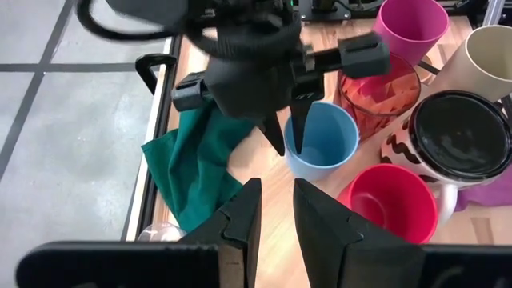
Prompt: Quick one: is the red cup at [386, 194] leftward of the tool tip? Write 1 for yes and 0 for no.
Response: 0

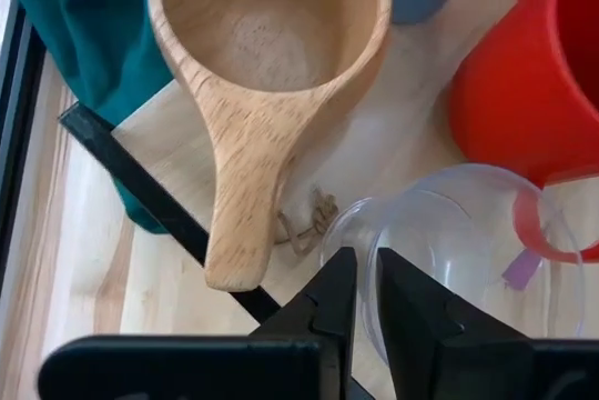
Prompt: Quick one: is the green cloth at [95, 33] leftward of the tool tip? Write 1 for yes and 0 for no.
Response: 1

